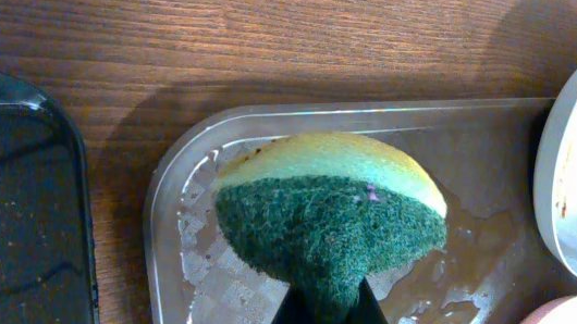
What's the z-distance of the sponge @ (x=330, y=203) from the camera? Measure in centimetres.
Seen from the camera, the sponge @ (x=330, y=203) lies at a depth of 7.9 centimetres.
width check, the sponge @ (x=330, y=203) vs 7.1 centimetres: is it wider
no
